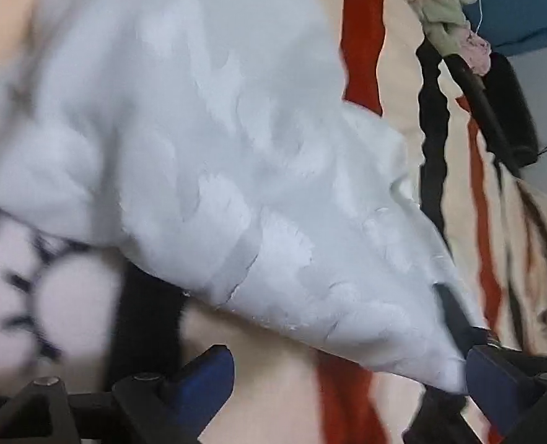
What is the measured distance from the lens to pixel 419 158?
0.561 m

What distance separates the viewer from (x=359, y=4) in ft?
1.574

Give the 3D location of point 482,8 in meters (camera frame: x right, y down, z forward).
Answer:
(0.904, -0.983, 1.768)

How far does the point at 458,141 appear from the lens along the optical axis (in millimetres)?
717

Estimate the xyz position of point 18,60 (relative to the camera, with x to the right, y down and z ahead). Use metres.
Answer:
(-0.098, -0.060, 0.147)

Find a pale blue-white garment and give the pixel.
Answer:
(201,158)

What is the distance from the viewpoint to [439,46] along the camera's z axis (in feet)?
4.325

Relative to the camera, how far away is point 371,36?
19.58 inches

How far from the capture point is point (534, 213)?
3.883 feet

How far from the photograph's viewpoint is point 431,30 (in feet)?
4.280

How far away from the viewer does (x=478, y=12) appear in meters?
1.584
